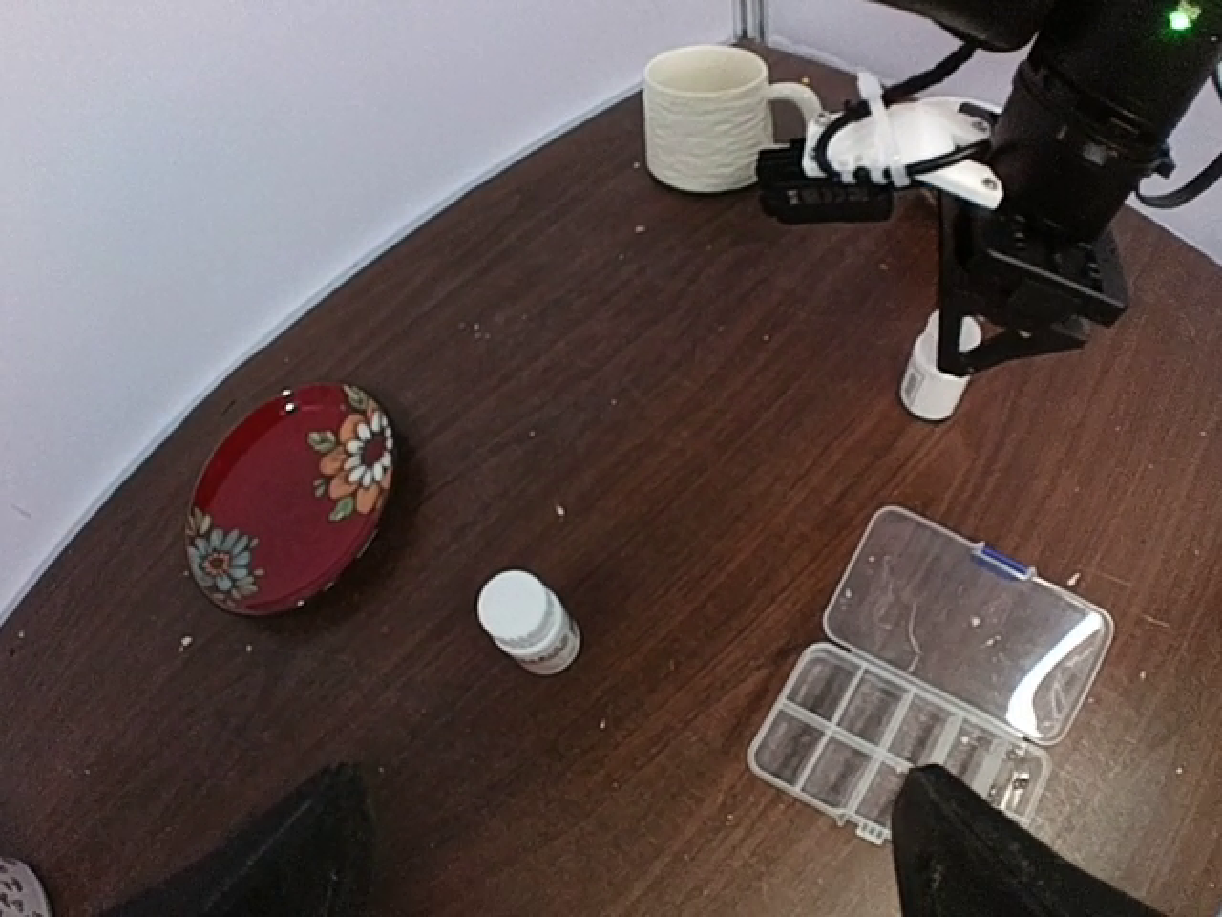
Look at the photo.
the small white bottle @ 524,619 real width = 0.031 m
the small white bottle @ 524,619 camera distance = 0.248 m
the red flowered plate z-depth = 0.358 m
